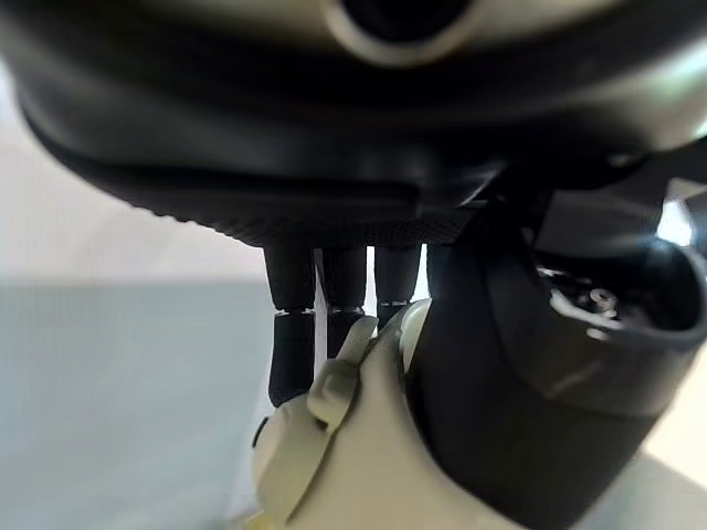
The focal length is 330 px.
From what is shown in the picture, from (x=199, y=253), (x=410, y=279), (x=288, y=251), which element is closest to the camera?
(x=288, y=251)

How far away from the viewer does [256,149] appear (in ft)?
0.167

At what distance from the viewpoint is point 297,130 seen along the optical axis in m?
0.048

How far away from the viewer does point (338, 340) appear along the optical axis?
0.143 m

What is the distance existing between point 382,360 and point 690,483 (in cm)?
18.6

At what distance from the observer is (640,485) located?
17.2 cm

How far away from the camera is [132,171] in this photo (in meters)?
0.055

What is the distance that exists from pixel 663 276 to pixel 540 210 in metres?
0.025

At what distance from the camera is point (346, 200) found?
62mm

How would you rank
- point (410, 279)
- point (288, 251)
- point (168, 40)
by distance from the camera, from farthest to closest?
point (410, 279)
point (288, 251)
point (168, 40)

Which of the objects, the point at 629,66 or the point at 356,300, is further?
the point at 356,300

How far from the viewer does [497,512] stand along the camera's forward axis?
66 millimetres

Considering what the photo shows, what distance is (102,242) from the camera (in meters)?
0.204

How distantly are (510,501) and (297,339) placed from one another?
0.296 ft

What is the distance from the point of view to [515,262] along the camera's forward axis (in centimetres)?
5.6

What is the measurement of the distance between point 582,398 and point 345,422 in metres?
0.054

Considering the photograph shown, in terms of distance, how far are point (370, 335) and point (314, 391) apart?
33 mm

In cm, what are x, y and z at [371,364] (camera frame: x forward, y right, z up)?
(9.0, 0.1, -2.3)

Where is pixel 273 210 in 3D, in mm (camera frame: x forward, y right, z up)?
(64, -18, 13)

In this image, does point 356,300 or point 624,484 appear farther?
point 624,484

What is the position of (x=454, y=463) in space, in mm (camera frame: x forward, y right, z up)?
(69, 18, -37)

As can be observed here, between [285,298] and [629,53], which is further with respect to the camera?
[285,298]

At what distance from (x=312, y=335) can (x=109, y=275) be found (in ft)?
0.489
